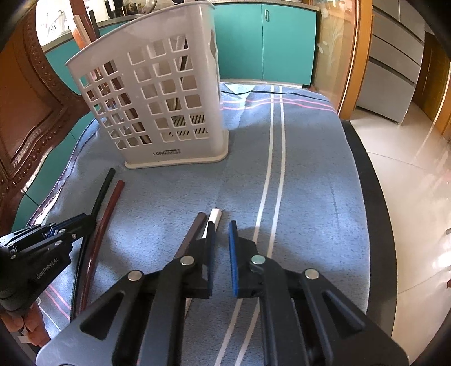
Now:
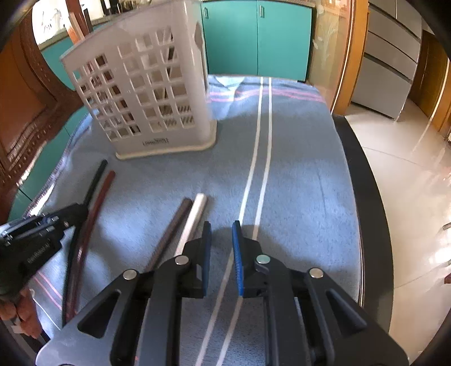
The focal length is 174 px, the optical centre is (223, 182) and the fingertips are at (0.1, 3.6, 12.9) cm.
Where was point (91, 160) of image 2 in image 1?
[98, 167]
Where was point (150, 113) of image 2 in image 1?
[162, 124]
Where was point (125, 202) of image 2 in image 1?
[136, 214]
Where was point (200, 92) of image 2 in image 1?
[214, 102]
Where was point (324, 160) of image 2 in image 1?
[337, 174]
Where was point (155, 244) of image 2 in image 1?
[169, 259]
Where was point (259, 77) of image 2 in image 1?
[269, 85]
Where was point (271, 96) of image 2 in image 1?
[282, 105]
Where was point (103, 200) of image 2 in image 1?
[112, 211]
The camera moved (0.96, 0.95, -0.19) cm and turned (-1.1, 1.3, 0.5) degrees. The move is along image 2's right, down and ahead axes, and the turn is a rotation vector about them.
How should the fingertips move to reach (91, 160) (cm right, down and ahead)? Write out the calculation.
Match in image 1: (98, 167)
Lens distortion: too large to triangulate
Depth ~ 19.8 cm
Right of the camera ~ -19.2 cm
Down from the camera ~ -3.3 cm
From the fingertips = (right, down, depth) - fingertips = (-19.2, -3.3, 19.8) - (0.1, 3.6, 12.9) = (-19.3, -6.9, 6.9) cm
Is that point where the fingertips would close? no
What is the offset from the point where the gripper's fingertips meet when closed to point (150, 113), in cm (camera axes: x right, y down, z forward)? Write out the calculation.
Match in image 1: (162, 124)
Lens distortion: too large to triangulate
Depth ~ 15.1 cm
Right of the camera ~ -7.1 cm
Down from the camera ~ -6.8 cm
From the fingertips = (right, down, depth) - fingertips = (-7.1, -6.8, 15.1) - (0.1, 3.6, 12.9) = (-7.2, -10.4, 2.2) cm
Is that point where the fingertips would close? no
